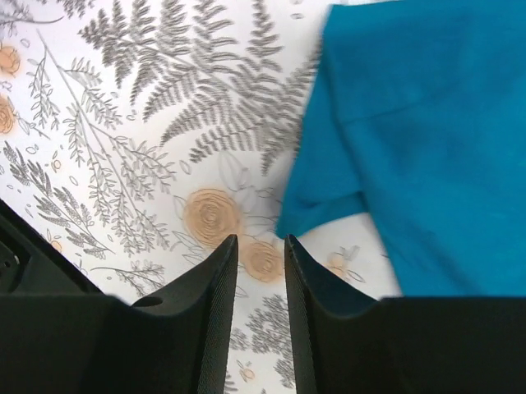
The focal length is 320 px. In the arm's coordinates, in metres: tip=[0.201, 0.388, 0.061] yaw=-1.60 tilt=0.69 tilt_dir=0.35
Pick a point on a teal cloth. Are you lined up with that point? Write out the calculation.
Teal cloth: at (413, 139)
Spot straight below the gripper: (277, 222)
Error right in the image ≈ 0.065 m
Error up in the image ≈ 0.047 m
Image right, in the arm's axes = (cos(yaw), sin(yaw)) = (cos(-1.60), sin(-1.60)) = (-0.029, -1.000)
Image up, in the arm's axes = (-sin(yaw), cos(yaw)) = (1.000, -0.029)
Move = error right × image right + error up × image up = 0.065 × (-0.029, -1.000) + 0.047 × (1.000, -0.029) = (0.045, -0.066) m
Target = tip + move = (0.201, 0.388) + (0.045, -0.066) = (0.246, 0.322) m
Distance to move = √(0.045² + (-0.066)²) = 0.080 m
Lined up (within 0.02 m)? 0.080 ≥ 0.02, so no
